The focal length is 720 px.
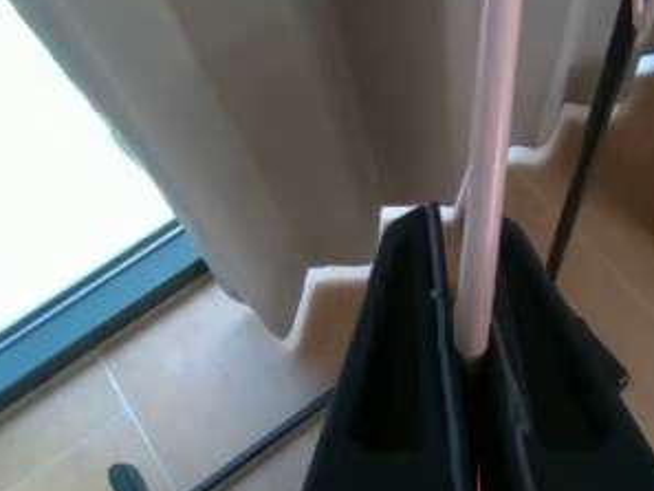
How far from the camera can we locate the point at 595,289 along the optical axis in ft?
3.988

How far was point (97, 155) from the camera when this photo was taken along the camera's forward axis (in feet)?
3.730

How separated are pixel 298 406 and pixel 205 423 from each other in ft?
0.524

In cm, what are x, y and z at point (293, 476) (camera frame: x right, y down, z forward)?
(-5.0, 37.7, 116.0)

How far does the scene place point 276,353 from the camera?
1259mm

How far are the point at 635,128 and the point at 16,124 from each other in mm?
1076

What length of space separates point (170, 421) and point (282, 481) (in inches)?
8.81

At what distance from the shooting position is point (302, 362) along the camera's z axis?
48.94 inches

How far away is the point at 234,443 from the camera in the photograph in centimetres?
119.9

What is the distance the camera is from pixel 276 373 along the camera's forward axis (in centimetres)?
124.4

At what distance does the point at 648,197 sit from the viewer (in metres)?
1.277

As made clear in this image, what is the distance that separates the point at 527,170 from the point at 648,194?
0.759 ft

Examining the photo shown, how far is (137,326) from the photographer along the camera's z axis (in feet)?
4.379

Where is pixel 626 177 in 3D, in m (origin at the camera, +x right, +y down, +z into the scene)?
(0.569, -0.129, 1.304)

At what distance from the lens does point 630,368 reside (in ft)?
3.746

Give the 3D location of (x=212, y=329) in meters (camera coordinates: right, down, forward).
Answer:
(-0.200, 0.151, 1.305)

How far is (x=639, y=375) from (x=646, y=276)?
0.184 meters
